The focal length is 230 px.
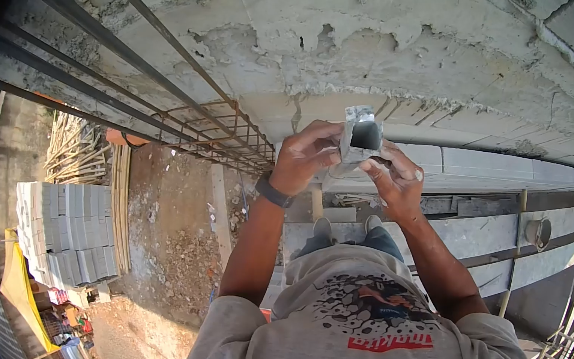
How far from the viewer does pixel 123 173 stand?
11.816 feet

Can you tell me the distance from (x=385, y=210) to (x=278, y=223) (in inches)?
7.10

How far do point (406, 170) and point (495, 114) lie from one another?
41.7cm

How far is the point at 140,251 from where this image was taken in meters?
3.44

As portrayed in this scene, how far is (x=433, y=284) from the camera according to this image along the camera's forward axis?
0.32 metres

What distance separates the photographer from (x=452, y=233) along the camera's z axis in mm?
1228

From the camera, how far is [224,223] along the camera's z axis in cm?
103.0

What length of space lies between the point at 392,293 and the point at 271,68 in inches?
17.82

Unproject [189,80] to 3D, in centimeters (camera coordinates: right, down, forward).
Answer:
(-19.4, -18.9, 39.0)

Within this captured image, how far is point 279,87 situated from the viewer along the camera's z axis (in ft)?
1.45

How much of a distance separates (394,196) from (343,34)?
9.75 inches

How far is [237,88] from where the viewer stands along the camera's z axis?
449 mm

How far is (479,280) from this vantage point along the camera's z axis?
3.814 feet

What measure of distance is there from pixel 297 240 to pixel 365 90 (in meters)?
1.09

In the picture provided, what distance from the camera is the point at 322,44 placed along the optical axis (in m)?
0.32

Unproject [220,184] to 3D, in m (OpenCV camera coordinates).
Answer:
(-0.307, 0.021, 1.031)

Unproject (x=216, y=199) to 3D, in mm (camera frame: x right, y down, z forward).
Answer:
(-327, 89, 1030)
